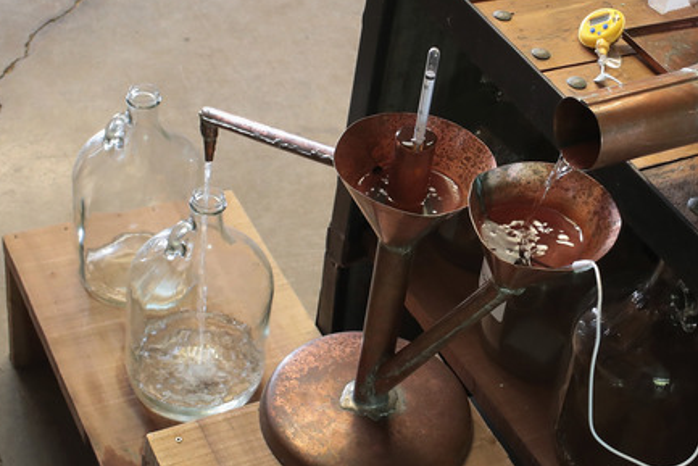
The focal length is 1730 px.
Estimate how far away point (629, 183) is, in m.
1.749
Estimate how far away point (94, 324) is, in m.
2.209
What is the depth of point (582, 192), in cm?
157.0
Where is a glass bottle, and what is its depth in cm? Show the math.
Location: (197, 315)
Opposite edges: (186, 420), (211, 189)
Apparent size = sqrt((211 - 186)^2 + (420 - 189)^2) = 232 px
Actual size: about 28.3 cm
Depth = focal length * actual size / apparent size = 1730 * 28.3 / 232 = 211.0 cm
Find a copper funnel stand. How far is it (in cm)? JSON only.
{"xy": [390, 373], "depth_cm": 169.9}
